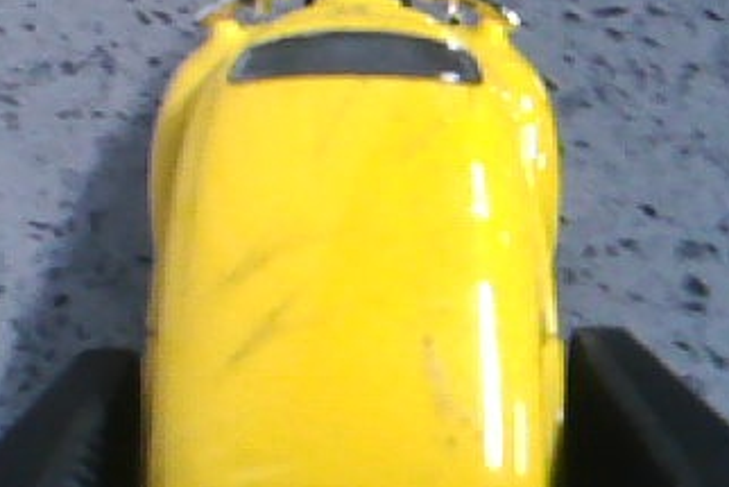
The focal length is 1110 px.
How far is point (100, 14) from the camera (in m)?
0.163
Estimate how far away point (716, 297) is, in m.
0.142
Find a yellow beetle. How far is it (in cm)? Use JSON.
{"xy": [352, 368], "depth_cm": 9.1}
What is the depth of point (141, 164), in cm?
15.3
